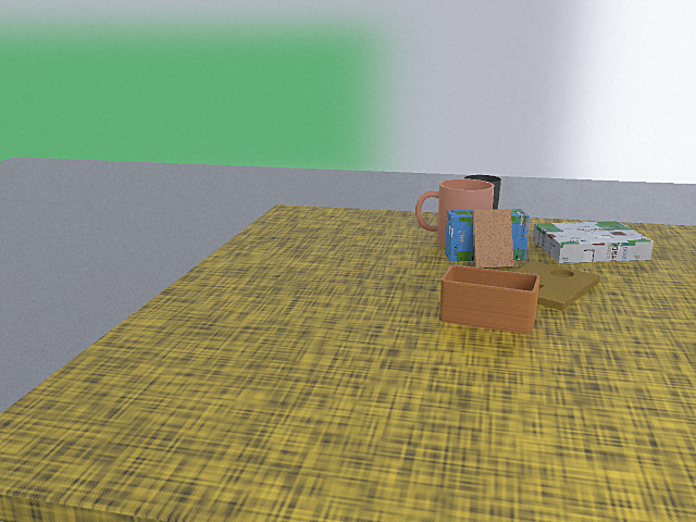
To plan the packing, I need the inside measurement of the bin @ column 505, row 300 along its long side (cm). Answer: 10
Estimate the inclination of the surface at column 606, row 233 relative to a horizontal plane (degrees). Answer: 0
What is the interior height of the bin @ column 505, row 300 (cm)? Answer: 5
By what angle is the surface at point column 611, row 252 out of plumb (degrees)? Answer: 0
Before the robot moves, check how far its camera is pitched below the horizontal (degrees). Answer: 19
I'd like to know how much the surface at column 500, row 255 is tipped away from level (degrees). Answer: 65
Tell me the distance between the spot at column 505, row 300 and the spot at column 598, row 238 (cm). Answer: 33
